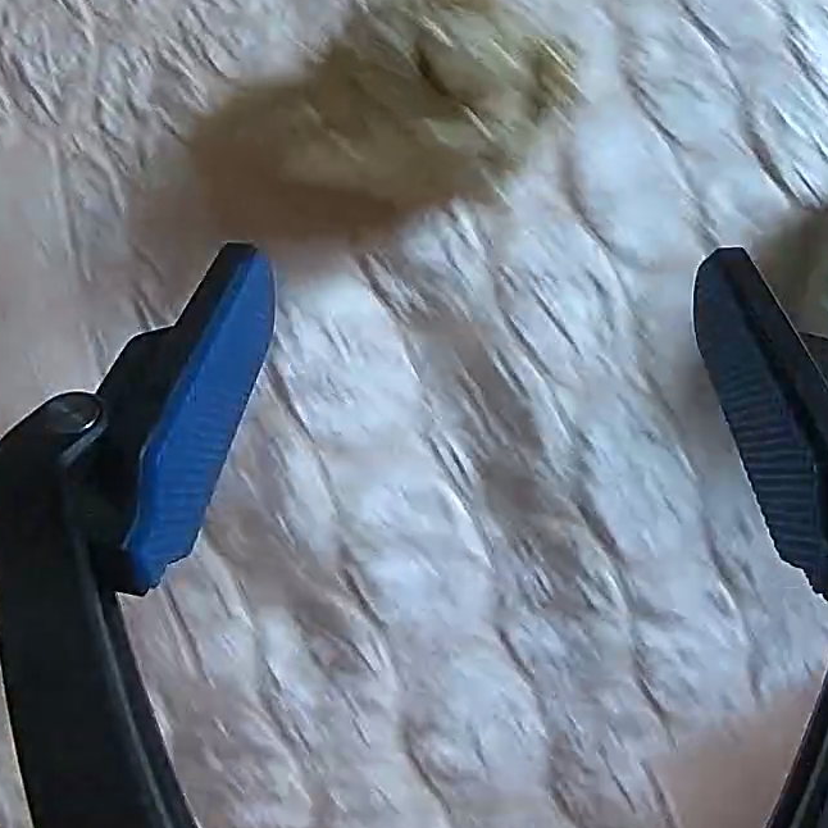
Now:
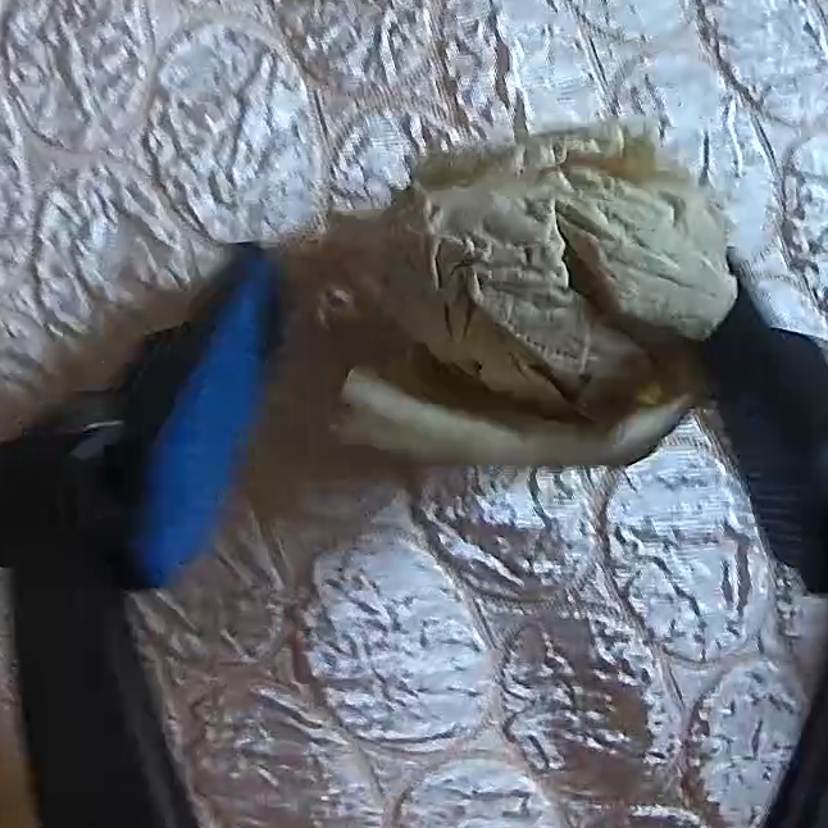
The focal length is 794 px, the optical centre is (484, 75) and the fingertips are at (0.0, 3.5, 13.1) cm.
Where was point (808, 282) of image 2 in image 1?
[649, 113]
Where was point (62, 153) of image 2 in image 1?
[119, 26]
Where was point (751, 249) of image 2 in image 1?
[603, 86]
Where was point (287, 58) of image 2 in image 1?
out of view
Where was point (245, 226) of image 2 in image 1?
[250, 69]
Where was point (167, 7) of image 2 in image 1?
out of view
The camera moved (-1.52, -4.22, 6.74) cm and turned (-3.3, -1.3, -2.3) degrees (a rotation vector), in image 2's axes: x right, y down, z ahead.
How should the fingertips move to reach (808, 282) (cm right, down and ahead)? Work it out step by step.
Match in image 1: (649, 113)
Lens distortion: too large to triangulate
Estimated depth ~ 14.2 cm
Right of the camera ~ 6.3 cm
Down from the camera ~ 4.1 cm
Offset = (right, down, depth) - fingertips = (6.3, 4.1, 14.2) - (0.0, 3.5, 13.1) = (6.3, 0.6, 1.1) cm
Between the fingers? no
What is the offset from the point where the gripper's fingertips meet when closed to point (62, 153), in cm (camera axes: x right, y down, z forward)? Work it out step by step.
Match in image 1: (119, 26)
Lens distortion: too large to triangulate
Estimated depth ~ 13.1 cm
Right of the camera ~ -7.8 cm
Down from the camera ~ 1.4 cm
Offset = (right, down, depth) - fingertips = (-7.8, 1.4, 13.1) - (0.0, 3.5, 13.1) = (-7.8, -2.1, 0.0) cm
Between the fingers? no
